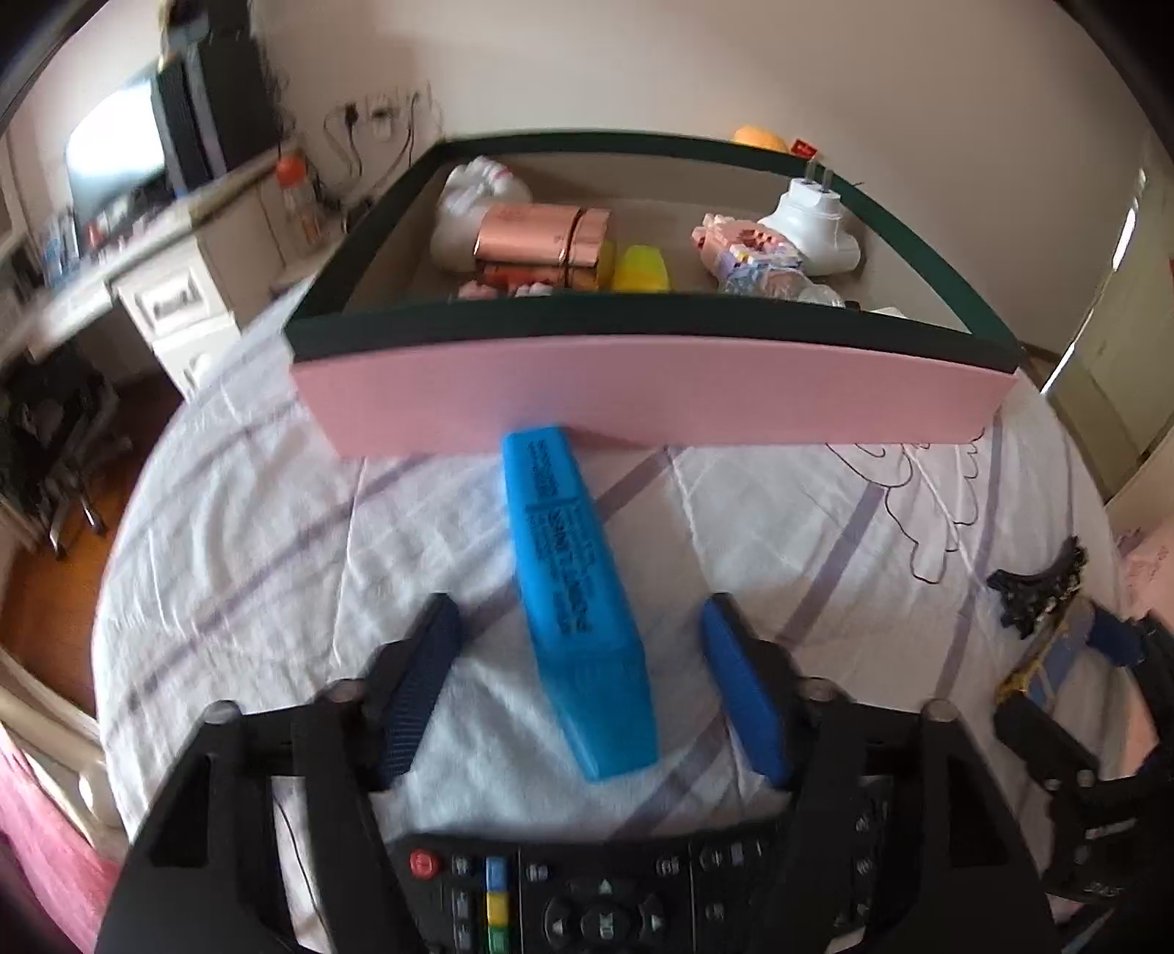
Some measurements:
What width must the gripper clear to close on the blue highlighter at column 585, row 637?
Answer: 25 mm
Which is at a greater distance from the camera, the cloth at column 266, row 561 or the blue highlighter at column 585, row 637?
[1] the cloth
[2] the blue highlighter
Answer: 1
